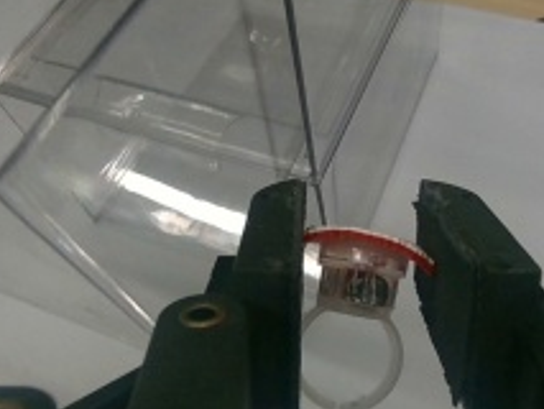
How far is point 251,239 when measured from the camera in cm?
8.3

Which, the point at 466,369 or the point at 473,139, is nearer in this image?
the point at 466,369

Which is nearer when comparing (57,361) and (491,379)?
(491,379)

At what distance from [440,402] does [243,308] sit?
208mm

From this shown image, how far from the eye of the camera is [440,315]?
0.278ft

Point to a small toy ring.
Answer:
[356,295]

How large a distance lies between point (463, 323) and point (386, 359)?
0.651 ft

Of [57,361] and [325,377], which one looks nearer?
[325,377]

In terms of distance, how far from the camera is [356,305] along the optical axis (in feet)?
0.28

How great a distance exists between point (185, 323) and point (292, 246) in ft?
0.06

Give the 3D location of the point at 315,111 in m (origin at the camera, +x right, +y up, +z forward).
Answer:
(0.015, 0.031, 0.185)

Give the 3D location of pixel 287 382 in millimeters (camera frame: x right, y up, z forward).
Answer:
(2, -24, 76)

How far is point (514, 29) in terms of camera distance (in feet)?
1.19

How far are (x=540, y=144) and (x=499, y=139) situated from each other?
0.076 feet

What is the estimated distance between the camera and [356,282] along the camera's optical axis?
86mm

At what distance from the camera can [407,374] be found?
0.846ft

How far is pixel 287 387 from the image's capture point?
0.250 ft

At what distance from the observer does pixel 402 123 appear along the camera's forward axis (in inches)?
12.28
